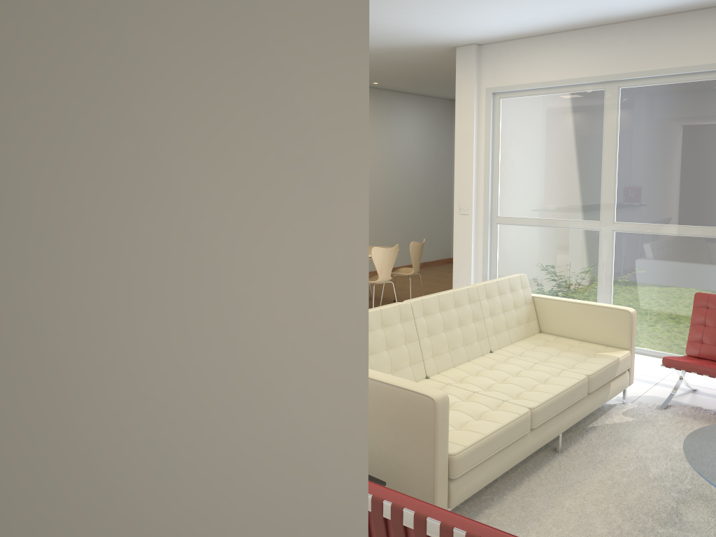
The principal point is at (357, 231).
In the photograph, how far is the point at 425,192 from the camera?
1158cm

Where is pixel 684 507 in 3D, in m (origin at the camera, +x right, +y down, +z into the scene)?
(1.70, 1.44, 3.23)

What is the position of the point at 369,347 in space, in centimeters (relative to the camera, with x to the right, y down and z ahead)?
(7, 68, 363)

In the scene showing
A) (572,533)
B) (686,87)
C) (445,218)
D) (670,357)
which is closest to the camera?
(572,533)

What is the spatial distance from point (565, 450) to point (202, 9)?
13.8 feet

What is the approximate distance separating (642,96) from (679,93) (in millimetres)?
318

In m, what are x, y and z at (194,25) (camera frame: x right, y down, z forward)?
(-0.05, -0.06, 0.19)

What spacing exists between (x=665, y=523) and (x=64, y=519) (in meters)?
3.61

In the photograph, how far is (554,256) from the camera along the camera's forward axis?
658 cm

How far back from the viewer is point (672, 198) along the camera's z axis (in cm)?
575

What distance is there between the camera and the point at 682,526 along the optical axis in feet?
9.99

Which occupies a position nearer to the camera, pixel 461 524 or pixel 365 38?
pixel 365 38

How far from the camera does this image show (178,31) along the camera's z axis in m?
0.18

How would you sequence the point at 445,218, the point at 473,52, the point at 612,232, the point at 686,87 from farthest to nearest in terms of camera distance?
1. the point at 445,218
2. the point at 473,52
3. the point at 612,232
4. the point at 686,87

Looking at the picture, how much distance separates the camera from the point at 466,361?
168 inches

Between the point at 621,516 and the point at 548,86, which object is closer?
the point at 621,516

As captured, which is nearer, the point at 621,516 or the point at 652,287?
the point at 621,516

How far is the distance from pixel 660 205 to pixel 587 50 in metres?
1.67

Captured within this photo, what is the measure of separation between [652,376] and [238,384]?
5893 mm

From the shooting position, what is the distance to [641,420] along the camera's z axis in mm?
4384

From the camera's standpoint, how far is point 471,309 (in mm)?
4457

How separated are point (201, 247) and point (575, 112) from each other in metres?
6.65

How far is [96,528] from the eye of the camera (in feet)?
0.57
